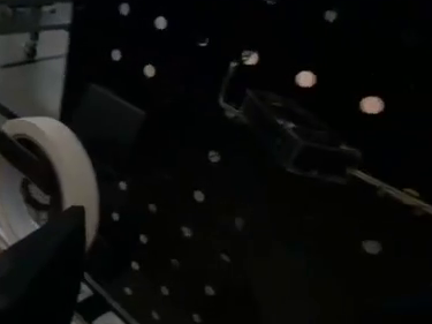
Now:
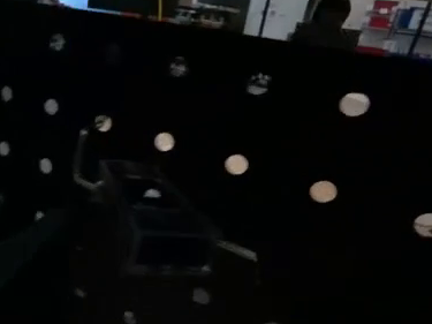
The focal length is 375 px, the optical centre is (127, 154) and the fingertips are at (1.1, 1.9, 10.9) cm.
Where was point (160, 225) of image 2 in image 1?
[314, 140]
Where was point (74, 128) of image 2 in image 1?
[219, 58]
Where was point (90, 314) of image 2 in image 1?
[205, 215]
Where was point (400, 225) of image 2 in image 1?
out of view
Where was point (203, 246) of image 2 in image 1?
[347, 160]
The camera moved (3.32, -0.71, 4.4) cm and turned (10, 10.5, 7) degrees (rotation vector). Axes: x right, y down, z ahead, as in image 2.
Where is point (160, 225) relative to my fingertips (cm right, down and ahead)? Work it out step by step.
In image 1: (314, 140)
Lens distortion: small
Without the rotation = (314, 140) rotated by (-10, -10.5, -7) degrees = (236, 187)
Shift in x = 236 − 160 = 76 px
Pixels from centre = 236 − 127 = 109 px
Depth = (focal length × move right − pixels from centre × move ahead) / shift = (375 × 3.32 − 109 × 4.4) / 76 = (1245 − 479.6) / 76 = 765.4 / 76 = 10.1 cm
Right of the camera = (x − centre x) × depth / focal length = (160 − 127) × 10.1 / 375 = 0.9 cm
Down from the camera = (y − centre y) × depth / focal length = (225 − 154) × 10.1 / 375 = 1.9 cm
From the fingertips = (right, down, depth) − fingertips = (0.9, 1.9, 10.1) − (1.1, 1.9, 10.9) = (-0.2, 0.0, -0.8) cm
Between the fingers? yes
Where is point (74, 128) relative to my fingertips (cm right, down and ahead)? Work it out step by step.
In image 1: (219, 58)
Lens distortion: small
Without the rotation = (219, 58) rotated by (-10, -10.5, -7) degrees = (139, 121)
Shift in x = 139 − 74 = 65 px
Pixels from centre = 139 − 127 = 12 px
Depth = (focal length × move right − pixels from centre × move ahead) / shift = (375 × 3.32 − 12 × 4.4) / 65 = (1245 − 52.8) / 65 = 1192.2 / 65 = 18.3 cm
Right of the camera = (x − centre x) × depth / focal length = (74 − 127) × 18.3 / 375 = -2.6 cm
Down from the camera = (y − centre y) × depth / focal length = (128 − 154) × 18.3 / 375 = -1.3 cm
From the fingertips = (right, down, depth) − fingertips = (-2.6, -1.3, 18.3) − (1.1, 1.9, 10.9) = (-3.7, -3.2, 7.4) cm
Between the fingers? no
